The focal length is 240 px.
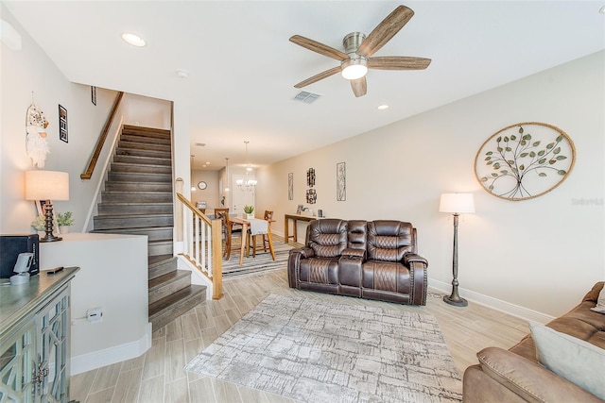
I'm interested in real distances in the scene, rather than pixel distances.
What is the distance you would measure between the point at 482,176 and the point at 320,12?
274cm

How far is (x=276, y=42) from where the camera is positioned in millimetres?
2014

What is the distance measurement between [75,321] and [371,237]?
3385 millimetres

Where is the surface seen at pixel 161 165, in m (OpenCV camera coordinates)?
(-2.76, -0.70, 4.62)

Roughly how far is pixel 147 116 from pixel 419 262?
294 inches

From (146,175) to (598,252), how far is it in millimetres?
6045

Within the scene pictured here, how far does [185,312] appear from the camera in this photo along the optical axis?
110 inches

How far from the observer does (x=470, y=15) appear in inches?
68.4

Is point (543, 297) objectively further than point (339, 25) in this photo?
Yes

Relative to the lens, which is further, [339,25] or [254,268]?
[254,268]

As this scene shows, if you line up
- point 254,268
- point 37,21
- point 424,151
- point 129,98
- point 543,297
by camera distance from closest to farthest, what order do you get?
point 37,21, point 543,297, point 424,151, point 254,268, point 129,98

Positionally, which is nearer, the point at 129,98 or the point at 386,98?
the point at 386,98

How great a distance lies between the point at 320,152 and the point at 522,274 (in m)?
4.43

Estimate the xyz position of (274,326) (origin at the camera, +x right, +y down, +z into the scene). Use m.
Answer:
(-0.30, 1.32, 2.51)

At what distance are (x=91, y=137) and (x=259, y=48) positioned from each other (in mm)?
2948

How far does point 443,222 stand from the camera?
3.48 meters

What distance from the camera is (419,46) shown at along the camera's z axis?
2.08m

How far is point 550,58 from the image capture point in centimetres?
232

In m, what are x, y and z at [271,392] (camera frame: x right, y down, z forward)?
(-0.22, 1.34, 1.66)

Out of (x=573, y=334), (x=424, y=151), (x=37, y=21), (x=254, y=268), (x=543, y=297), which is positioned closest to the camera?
(x=573, y=334)

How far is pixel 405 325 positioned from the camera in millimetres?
2535

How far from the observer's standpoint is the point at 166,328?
2.46 meters

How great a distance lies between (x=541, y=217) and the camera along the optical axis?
2.57 m
